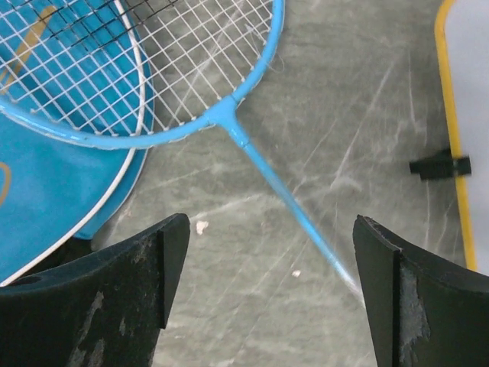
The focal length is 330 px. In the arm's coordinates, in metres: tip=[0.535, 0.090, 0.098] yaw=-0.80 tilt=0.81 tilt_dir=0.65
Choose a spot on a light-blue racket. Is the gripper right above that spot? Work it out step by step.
Light-blue racket: at (135, 61)
Going straight down, the gripper lands at: (261, 200)
Error right in the image ~ -0.078 m
Error up in the image ~ 0.089 m
Image right, in the arm's axes = (cos(yaw), sin(yaw)) = (cos(-0.80), sin(-0.80)) = (0.697, -0.717)
Image up, in the arm's axes = (-sin(yaw), cos(yaw)) = (0.717, 0.697)
Move = error right * image right + error up * image up = -0.078 * (0.697, -0.717) + 0.089 * (0.717, 0.697) = (0.009, 0.118) m
Goal = tip + move = (0.535, 0.090) + (0.009, 0.118) = (0.544, 0.208) m
Length of the move = sqrt(0.009**2 + 0.118**2) = 0.118 m
Lined up (within 0.02 m)? 0.118 >= 0.02, so no
